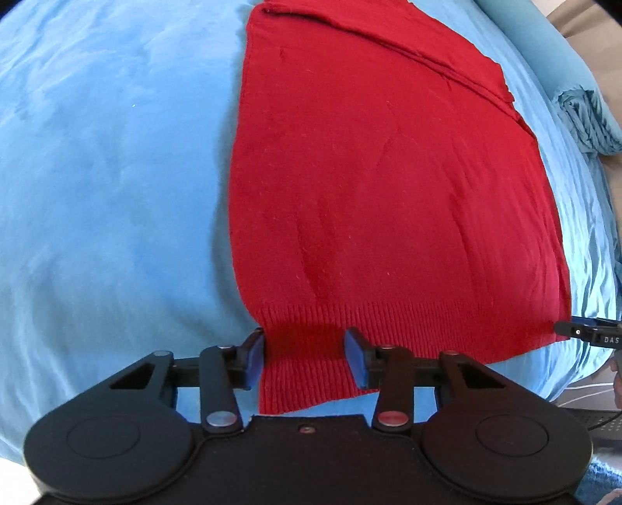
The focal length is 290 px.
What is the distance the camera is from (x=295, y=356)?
150 millimetres

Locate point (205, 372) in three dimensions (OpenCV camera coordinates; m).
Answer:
(-0.032, 0.032, 0.083)

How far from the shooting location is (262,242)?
0.162 m

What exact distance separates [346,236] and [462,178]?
0.494 ft

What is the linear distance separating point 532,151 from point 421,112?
26.2 cm

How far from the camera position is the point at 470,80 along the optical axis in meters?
0.301

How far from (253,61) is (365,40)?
0.148 m

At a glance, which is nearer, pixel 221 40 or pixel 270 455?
pixel 270 455

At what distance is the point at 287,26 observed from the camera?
0.210 metres

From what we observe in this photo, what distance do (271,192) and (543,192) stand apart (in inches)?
15.72

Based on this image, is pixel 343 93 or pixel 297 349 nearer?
pixel 297 349

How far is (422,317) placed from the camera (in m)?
0.189

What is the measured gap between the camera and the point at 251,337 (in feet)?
0.431

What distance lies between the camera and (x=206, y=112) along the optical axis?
0.167 metres

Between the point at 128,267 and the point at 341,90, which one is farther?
the point at 341,90

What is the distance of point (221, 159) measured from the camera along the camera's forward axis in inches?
6.49

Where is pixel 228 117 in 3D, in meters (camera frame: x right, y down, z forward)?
(-0.053, -0.104, 0.172)
